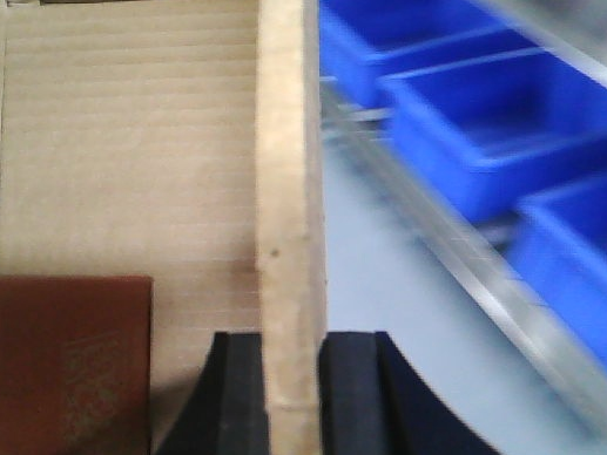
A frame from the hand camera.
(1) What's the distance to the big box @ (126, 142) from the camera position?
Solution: 27.9 cm, roughly.
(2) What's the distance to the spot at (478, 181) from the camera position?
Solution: 110.9 cm, roughly.
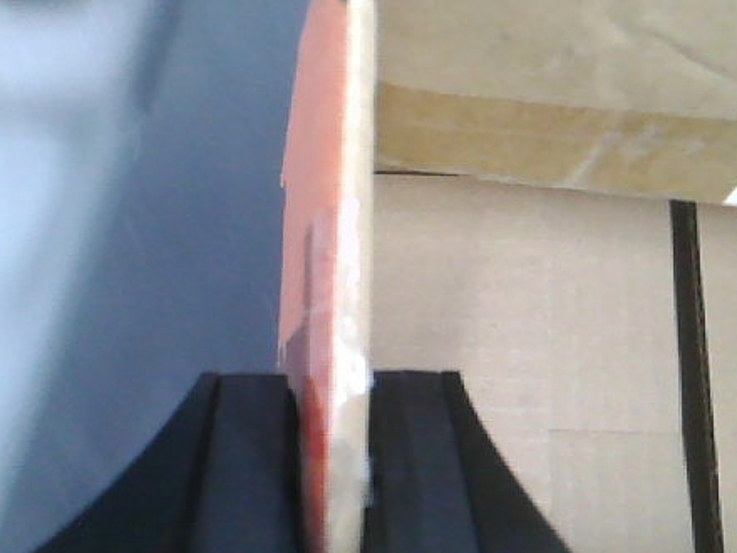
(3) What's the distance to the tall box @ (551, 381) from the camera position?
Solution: 28.8 cm, roughly.
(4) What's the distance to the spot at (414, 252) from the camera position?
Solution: 29.1 cm, roughly.
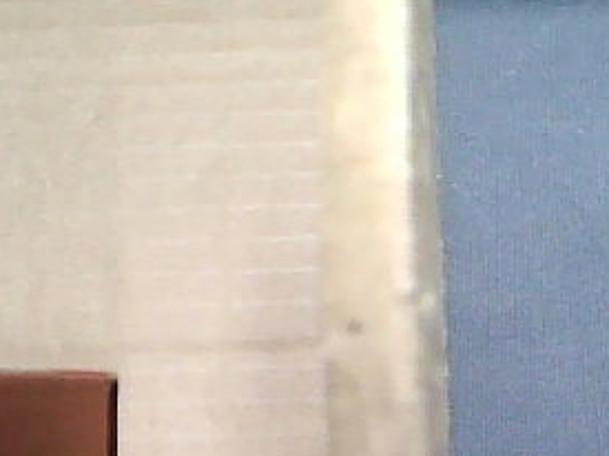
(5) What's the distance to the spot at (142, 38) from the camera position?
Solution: 28.8 cm, roughly.
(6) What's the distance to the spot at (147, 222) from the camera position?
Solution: 28.0 cm, roughly.
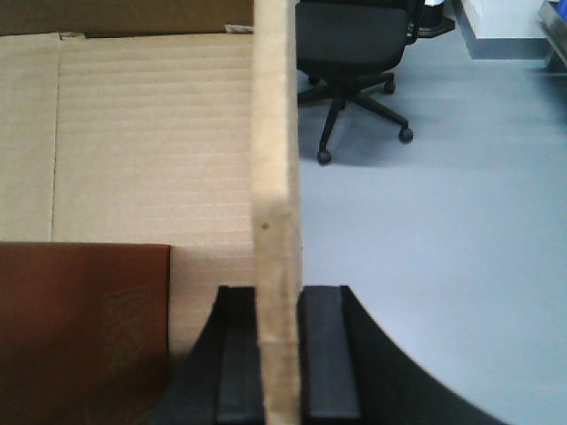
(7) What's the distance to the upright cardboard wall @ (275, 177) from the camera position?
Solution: 7.8 cm, roughly.
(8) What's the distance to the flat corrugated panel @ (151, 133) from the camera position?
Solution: 28.9 cm, roughly.
